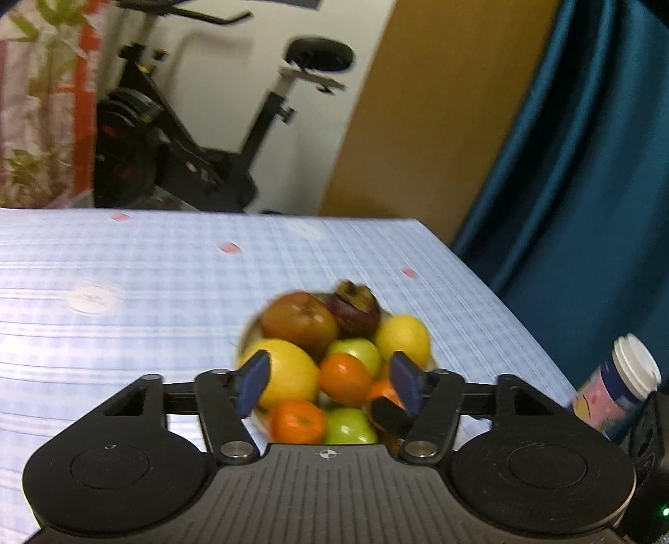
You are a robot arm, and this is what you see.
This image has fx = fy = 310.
> Where in the image do you see any fruit, and how far from the camera (in m)?
(334, 359), 0.22 m
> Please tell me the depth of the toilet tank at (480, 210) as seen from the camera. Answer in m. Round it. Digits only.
Toilet tank not visible.
